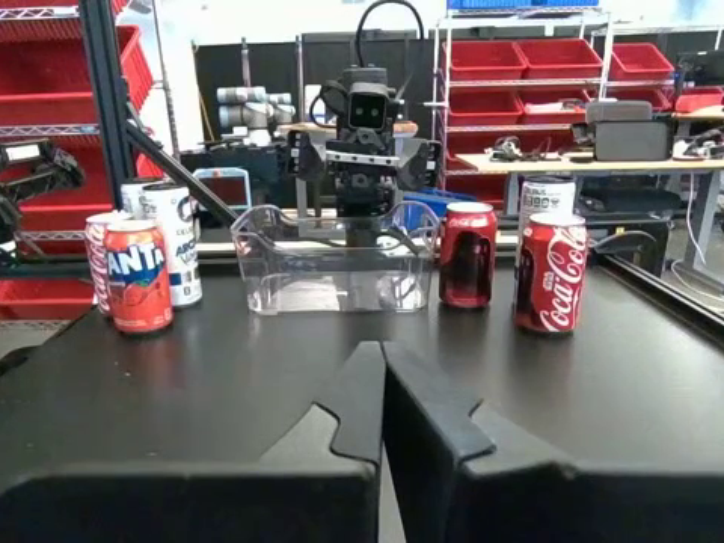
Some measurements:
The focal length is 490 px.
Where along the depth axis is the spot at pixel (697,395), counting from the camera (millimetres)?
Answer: I'd estimate 435 mm.
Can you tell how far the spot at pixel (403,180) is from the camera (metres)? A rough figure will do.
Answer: The spot at pixel (403,180) sits about 0.55 m away.
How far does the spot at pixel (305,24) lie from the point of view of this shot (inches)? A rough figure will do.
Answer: Approximately 170 in.
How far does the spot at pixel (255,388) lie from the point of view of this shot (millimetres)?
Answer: The depth is 441 mm.
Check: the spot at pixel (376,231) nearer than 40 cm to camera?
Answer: no
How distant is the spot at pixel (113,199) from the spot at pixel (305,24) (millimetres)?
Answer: Just about 4158 mm.
